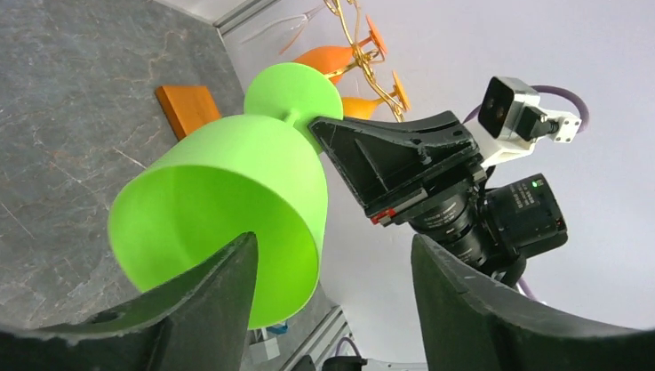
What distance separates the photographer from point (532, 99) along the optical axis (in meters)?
0.286

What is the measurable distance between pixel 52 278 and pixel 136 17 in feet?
1.529

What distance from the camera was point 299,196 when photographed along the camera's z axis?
15.3 cm

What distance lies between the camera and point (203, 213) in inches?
7.63

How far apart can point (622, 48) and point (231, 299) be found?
0.836 metres

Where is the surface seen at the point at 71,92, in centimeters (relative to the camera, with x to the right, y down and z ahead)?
(-32.7, -11.9, 50.1)

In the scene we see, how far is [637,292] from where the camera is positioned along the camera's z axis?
2.285 ft

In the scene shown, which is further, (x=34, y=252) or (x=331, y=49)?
(x=331, y=49)

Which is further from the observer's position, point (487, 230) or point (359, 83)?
point (359, 83)

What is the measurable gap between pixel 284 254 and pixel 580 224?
0.747 metres

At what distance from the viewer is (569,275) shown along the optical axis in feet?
2.419

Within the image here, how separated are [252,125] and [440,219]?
20.2cm

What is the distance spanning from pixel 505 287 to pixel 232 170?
0.095 metres

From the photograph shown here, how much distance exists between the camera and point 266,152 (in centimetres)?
15.8

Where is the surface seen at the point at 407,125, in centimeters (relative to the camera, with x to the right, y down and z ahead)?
(6.5, -4.8, 31.1)

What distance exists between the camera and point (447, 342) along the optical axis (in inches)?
3.85

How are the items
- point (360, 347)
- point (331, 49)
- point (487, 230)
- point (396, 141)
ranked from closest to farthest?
1. point (396, 141)
2. point (487, 230)
3. point (331, 49)
4. point (360, 347)

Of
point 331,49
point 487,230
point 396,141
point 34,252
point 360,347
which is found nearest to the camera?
point 396,141

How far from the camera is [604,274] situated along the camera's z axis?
2.344 ft

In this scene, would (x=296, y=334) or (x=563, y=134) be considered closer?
(x=563, y=134)

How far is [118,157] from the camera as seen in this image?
20.73 inches

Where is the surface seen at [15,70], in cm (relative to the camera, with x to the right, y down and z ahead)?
(-35.4, -13.0, 44.7)

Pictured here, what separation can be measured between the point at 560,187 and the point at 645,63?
0.835 ft
